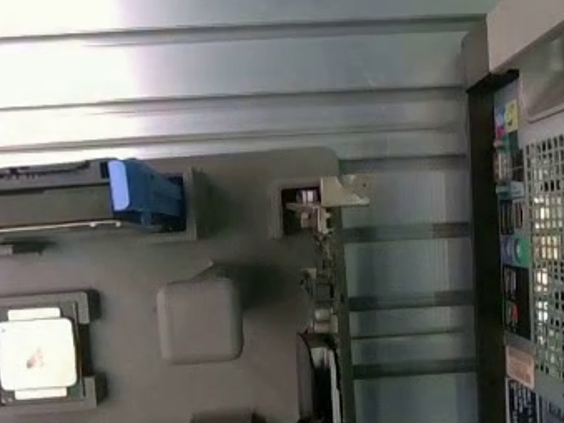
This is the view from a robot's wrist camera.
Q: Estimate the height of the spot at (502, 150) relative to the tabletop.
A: 2.8 cm
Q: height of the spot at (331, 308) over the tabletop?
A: 7.8 cm
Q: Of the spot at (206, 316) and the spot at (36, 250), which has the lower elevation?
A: The spot at (36, 250)
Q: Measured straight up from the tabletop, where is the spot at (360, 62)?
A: 0.0 cm
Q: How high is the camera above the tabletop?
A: 37.7 cm
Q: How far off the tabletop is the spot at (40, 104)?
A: 0.0 cm
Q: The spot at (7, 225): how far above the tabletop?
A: 15.6 cm
